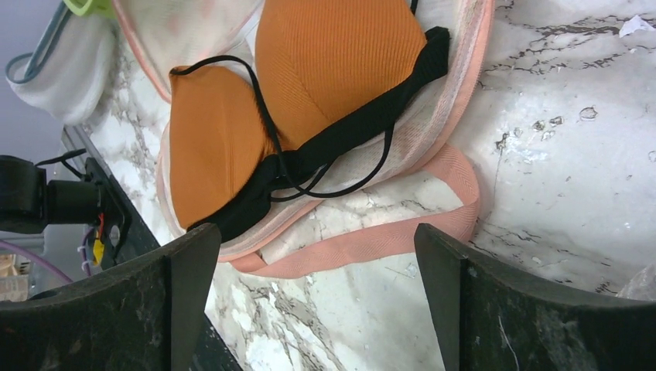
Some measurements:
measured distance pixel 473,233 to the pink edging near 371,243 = 0.059 metres.
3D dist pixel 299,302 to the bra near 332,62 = 0.166 metres.
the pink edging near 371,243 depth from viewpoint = 0.204 metres.
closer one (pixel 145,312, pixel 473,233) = Pixel 145,312.
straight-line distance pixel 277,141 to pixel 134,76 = 0.359 metres.
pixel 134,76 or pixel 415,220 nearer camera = Pixel 415,220.
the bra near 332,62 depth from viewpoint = 0.179 metres.
